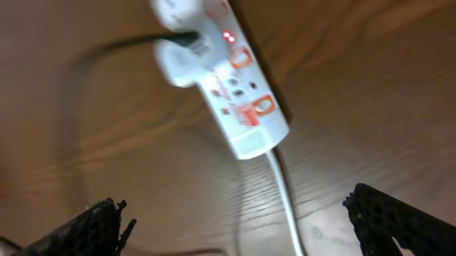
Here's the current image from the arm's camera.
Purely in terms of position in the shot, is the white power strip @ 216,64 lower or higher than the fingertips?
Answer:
higher
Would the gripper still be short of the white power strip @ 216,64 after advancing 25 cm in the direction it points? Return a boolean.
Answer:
false
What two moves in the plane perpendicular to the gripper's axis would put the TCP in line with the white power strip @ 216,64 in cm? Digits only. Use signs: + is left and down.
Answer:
[1.0, -3.4]
